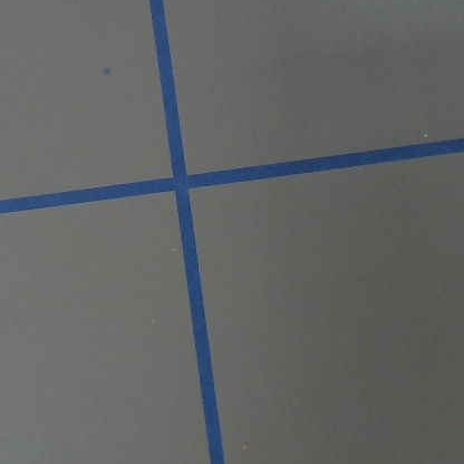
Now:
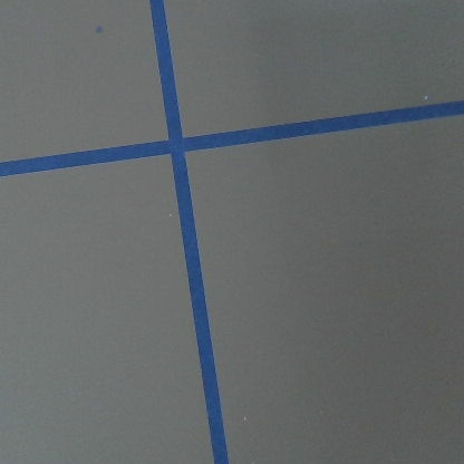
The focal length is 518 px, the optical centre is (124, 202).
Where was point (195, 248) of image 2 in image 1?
[199, 282]
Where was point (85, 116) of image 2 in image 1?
[92, 154]
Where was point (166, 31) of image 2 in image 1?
[171, 72]
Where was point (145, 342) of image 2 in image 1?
[150, 374]
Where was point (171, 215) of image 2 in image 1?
[175, 250]
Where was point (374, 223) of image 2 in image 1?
[374, 259]
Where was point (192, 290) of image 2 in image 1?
[195, 323]
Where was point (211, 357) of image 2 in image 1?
[214, 389]
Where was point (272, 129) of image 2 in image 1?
[274, 167]
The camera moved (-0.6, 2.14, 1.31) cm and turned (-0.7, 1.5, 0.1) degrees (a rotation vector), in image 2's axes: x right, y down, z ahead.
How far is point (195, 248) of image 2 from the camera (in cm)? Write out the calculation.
In image 1: (199, 282)
Lens distortion: small
Corrected for the turn = (199, 282) rotated by (0.7, -1.5, -0.1) degrees = (185, 275)
Disparity in y = 275 - 248 = 27 px
Pixels from centre = 275 - 202 = 73 px
Depth = (focal length * move down - pixels from centre * move ahead) / disparity = (518 * 2.14 - 73 * 1.31) / 27 = (1108.52 - 95.63) / 27 = 1012.89 / 27 = 37.5 cm
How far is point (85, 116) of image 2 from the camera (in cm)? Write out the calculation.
In image 1: (92, 154)
Lens distortion: small
Corrected for the turn = (92, 154) rotated by (0.7, -1.5, -0.1) degrees = (78, 148)
Disparity in y = 148 - 116 = 32 px
Pixels from centre = 148 - 202 = -54 px
Depth = (focal length * move down - pixels from centre * move ahead) / disparity = (518 * 2.14 - (-54) * 1.31) / 32 = (1108.52 - (-70.74)) / 32 = 1179.26 / 32 = 36.9 cm
